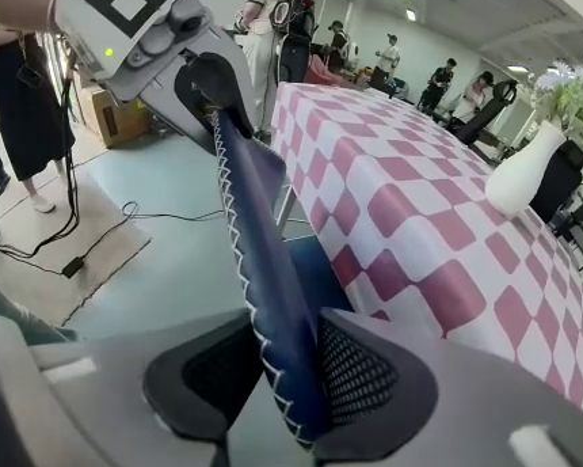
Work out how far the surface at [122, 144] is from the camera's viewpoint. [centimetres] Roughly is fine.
approximately 136 centimetres
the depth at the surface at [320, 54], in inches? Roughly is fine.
approximately 119 inches
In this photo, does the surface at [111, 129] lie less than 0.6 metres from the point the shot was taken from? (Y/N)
N
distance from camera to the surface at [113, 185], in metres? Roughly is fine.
approximately 1.09 metres
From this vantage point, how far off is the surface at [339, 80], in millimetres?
approximately 3117 millimetres
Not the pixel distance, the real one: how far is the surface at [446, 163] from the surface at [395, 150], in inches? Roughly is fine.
approximately 6 inches
